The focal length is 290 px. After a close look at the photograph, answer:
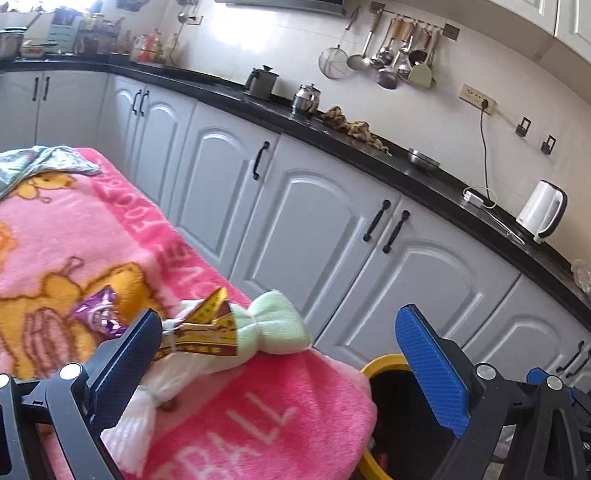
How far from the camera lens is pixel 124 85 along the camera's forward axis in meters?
1.139

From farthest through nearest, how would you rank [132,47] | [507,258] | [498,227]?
[132,47] → [498,227] → [507,258]

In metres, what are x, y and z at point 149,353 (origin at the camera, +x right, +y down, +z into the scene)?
(-0.054, 0.044, 0.093)

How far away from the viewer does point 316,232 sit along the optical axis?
84.8cm

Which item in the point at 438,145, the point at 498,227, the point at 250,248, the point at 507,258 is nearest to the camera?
the point at 507,258

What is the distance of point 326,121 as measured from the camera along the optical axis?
1129mm

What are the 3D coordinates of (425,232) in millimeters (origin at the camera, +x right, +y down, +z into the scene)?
(337, -17, 690)

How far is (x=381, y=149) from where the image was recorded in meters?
1.078

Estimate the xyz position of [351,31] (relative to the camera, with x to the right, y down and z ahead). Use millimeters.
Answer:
(287, -997, 1102)

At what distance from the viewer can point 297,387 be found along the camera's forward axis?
10.60 inches

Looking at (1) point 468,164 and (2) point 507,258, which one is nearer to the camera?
(2) point 507,258

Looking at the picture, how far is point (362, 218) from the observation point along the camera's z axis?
2.517 ft

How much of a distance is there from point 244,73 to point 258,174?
93.2cm

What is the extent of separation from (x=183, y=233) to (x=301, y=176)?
60.9 cm

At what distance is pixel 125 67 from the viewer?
1.130 meters

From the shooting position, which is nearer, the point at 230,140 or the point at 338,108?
the point at 230,140

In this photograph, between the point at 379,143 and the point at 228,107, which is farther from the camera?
the point at 379,143

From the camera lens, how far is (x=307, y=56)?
124.0 centimetres

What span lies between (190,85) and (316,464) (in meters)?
1.141

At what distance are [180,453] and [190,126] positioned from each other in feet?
3.471

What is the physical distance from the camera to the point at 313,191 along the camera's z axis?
0.817 meters

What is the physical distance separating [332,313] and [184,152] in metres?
0.807

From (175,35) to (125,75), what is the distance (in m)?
0.704
